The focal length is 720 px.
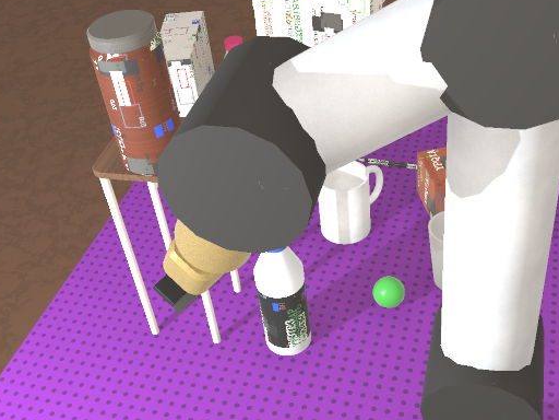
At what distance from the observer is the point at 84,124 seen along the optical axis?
2746mm

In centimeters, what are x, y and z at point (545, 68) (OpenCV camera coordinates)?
(13.8, -7.3, 38.0)

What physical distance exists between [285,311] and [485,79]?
1.586ft

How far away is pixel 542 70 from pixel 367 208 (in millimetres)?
624

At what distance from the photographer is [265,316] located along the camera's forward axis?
846mm

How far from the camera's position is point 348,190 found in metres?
0.959

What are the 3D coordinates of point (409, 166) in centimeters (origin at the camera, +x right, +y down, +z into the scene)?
(20.3, -6.7, 113.2)

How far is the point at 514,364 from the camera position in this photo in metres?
0.567

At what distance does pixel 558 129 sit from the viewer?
434mm

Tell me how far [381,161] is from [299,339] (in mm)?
391

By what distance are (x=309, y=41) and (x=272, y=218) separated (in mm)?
749

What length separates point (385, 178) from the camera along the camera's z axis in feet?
3.688

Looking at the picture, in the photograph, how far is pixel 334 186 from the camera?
3.406 feet

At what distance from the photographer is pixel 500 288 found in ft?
1.671

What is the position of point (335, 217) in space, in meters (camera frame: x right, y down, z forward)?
(0.077, 0.010, 0.991)

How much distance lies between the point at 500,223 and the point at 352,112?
0.448 feet

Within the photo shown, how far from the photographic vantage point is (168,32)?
1143mm
